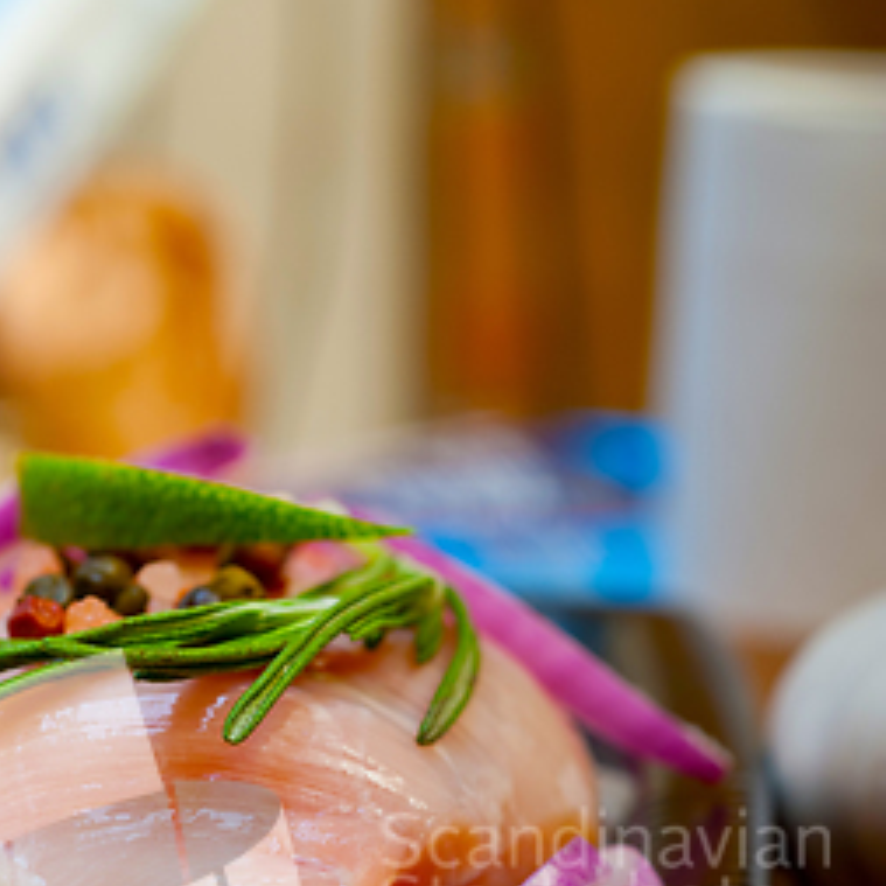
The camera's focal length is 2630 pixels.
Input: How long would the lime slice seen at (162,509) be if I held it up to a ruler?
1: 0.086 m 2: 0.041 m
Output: 2
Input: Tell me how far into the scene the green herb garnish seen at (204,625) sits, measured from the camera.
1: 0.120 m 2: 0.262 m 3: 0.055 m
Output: 2
